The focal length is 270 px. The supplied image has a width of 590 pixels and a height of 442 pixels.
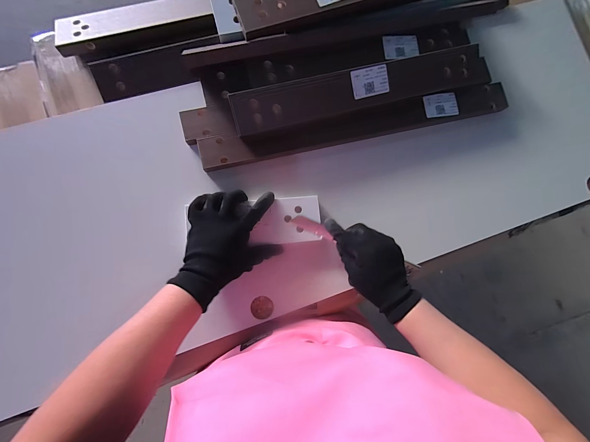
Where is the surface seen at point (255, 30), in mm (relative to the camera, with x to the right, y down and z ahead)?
(-57, -272, 378)

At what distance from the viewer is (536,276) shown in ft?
4.315

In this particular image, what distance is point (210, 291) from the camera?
33.8 centimetres

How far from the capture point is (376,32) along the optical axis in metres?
0.412

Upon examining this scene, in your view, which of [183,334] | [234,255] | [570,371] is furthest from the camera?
[570,371]

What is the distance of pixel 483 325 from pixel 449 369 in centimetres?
127.8

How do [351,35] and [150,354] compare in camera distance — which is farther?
[351,35]

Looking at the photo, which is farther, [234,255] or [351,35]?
[351,35]

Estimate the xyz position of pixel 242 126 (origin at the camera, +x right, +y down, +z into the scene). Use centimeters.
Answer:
(-7.8, -14.1, 39.3)

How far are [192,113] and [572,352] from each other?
1919mm

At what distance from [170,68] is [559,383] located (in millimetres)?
1985

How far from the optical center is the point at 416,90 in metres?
0.437

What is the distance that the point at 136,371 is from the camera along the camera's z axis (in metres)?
0.246

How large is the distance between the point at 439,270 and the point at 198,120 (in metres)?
1.261

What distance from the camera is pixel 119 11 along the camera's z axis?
41.8cm

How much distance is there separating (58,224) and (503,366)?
0.782m

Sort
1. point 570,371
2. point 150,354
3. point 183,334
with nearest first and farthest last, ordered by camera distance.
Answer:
point 150,354 → point 183,334 → point 570,371

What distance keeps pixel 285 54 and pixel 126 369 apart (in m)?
0.442

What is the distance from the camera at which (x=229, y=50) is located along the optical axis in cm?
38.3

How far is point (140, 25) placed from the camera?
420 mm

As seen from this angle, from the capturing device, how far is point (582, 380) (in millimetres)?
1289

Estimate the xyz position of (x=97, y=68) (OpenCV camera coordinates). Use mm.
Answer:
(-295, -228, 396)

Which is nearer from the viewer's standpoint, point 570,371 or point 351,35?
point 351,35
